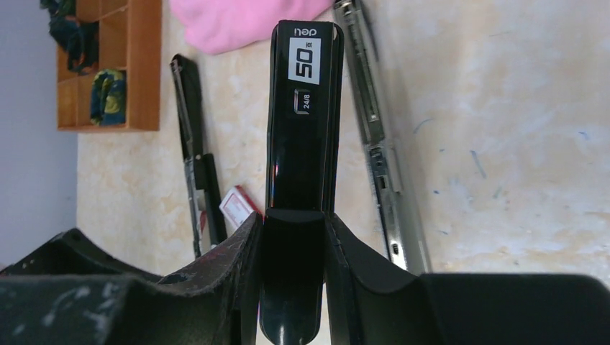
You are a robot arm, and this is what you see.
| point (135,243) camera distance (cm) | 52.4 |
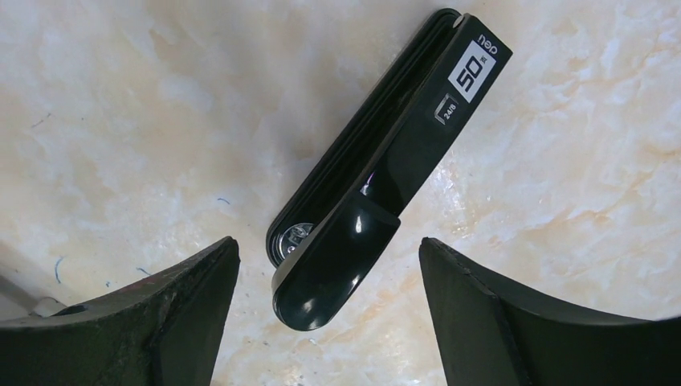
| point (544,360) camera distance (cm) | 6.2 |
